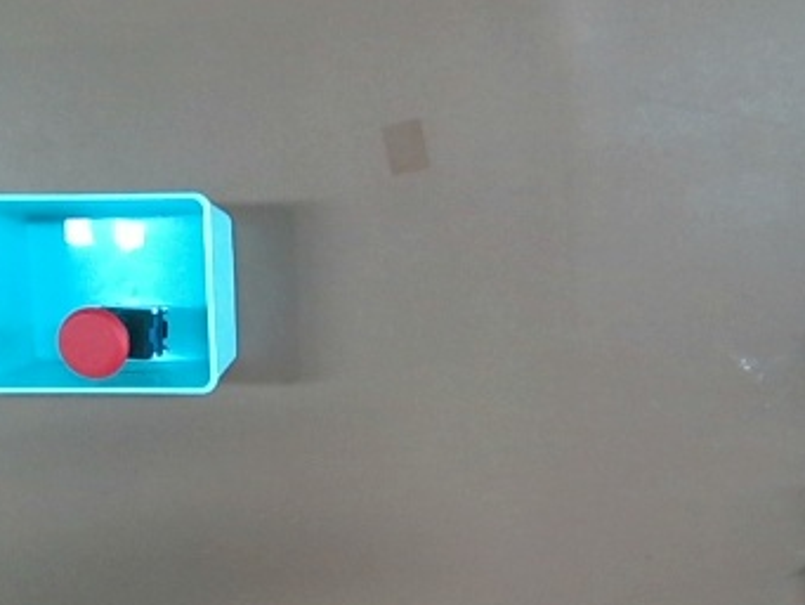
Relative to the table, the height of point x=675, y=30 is 0cm.
